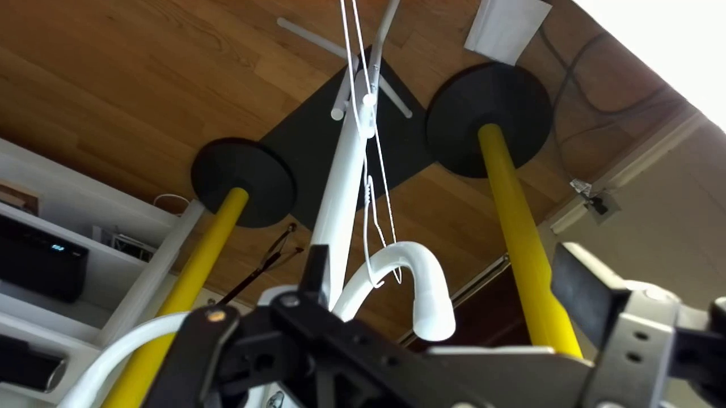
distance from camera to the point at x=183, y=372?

Around 0.09 m

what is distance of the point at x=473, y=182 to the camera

Around 1.38 m

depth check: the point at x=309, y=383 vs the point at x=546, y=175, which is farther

The point at x=546, y=175

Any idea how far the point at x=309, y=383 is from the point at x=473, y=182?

Around 1.33 m

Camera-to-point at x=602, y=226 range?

Around 1.23 m

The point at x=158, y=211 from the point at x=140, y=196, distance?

Around 0.19 m

